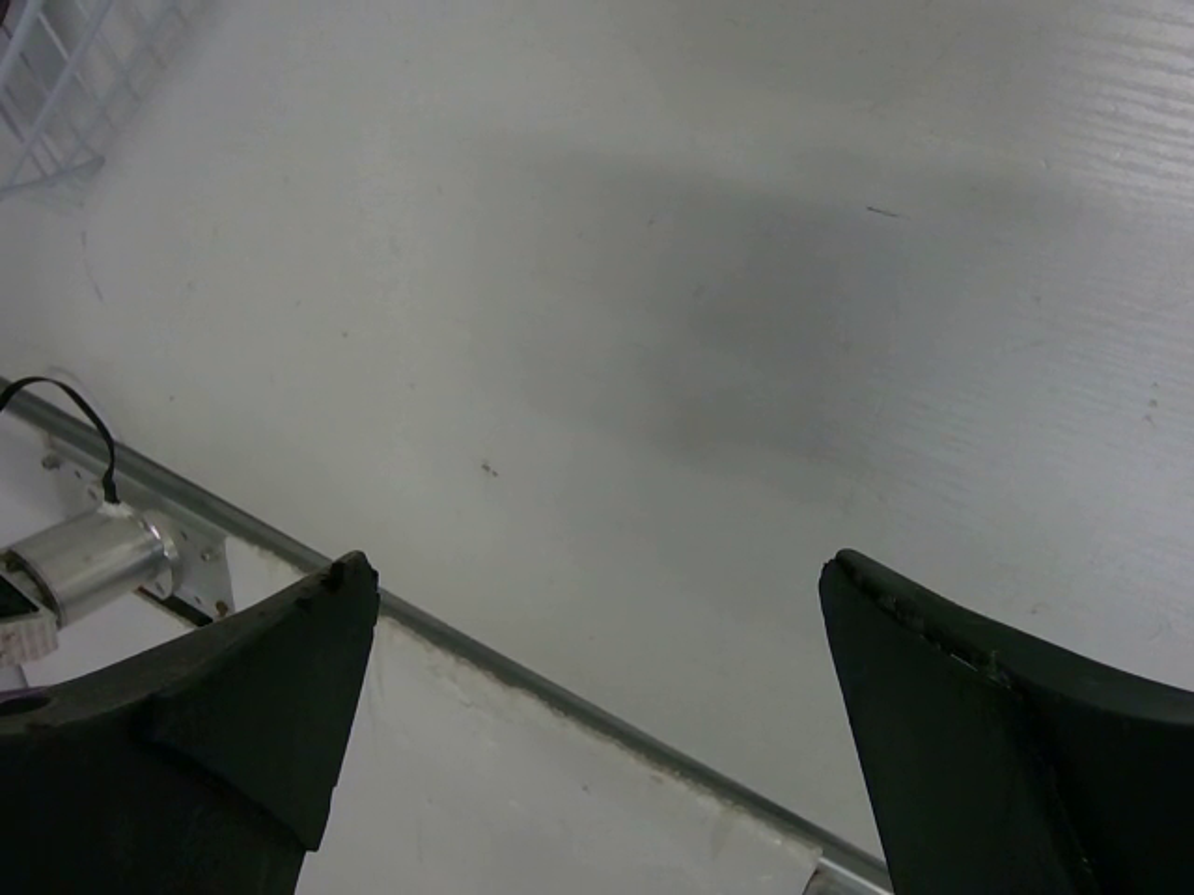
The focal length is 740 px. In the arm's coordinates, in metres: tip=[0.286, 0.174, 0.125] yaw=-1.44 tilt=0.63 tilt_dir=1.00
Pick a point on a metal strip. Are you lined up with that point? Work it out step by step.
Metal strip: pixel (851, 862)
Going straight down, the gripper lands at: (788, 369)
Error right in the picture: about 0.054 m
Error up in the picture: about -0.234 m
Picture right, in the arm's axes = (cos(yaw), sin(yaw)) = (cos(-1.44), sin(-1.44)) = (0.130, -0.991)
Picture up, in the arm's axes = (-sin(yaw), cos(yaw)) = (0.991, 0.130)
Move = error right * picture right + error up * picture up = 0.054 * (0.130, -0.991) + (-0.234) * (0.991, 0.130) = (-0.225, -0.084) m
Goal = tip + move = (0.286, 0.174) + (-0.225, -0.084) = (0.061, 0.090) m
Length of the move = sqrt((-0.225)^2 + (-0.084)^2) = 0.240 m
Lined up (within 0.02 m)? 0.240 >= 0.02, so no
